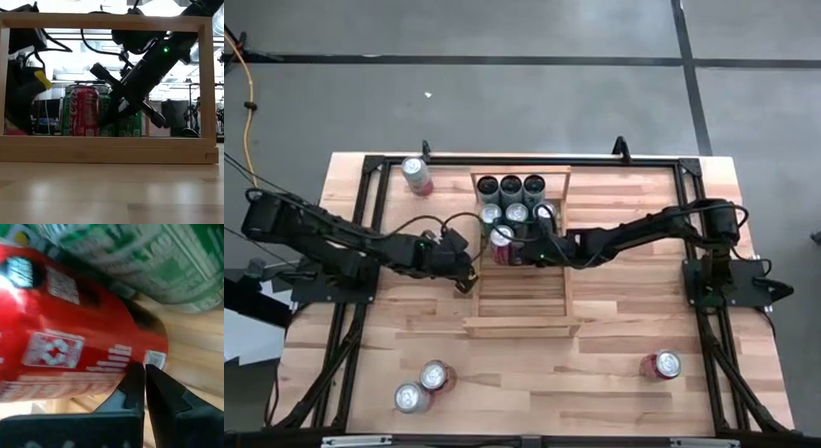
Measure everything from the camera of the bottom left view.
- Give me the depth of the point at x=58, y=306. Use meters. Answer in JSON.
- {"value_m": 0.077}
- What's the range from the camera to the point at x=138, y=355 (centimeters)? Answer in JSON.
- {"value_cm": 10.6}
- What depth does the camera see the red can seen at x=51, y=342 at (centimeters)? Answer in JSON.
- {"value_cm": 7.5}
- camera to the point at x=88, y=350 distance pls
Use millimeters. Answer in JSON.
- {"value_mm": 85}
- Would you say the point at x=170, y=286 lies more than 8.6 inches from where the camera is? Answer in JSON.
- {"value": false}
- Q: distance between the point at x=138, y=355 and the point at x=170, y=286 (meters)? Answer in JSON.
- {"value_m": 0.039}
